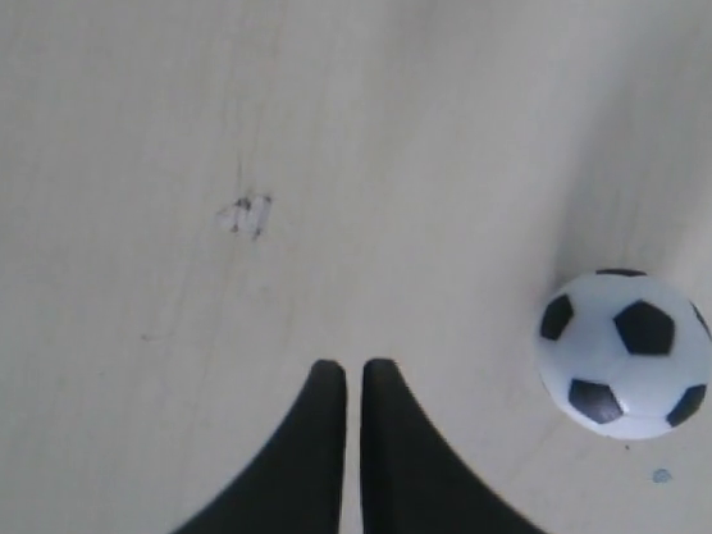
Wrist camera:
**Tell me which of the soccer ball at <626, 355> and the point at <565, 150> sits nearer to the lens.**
The soccer ball at <626, 355>

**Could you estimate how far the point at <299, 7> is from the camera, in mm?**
132 mm

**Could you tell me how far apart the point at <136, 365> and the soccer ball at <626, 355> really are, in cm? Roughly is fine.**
11 cm

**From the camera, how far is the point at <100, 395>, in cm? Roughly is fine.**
15 cm

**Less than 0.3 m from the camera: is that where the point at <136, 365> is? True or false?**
True

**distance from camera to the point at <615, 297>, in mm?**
128 mm

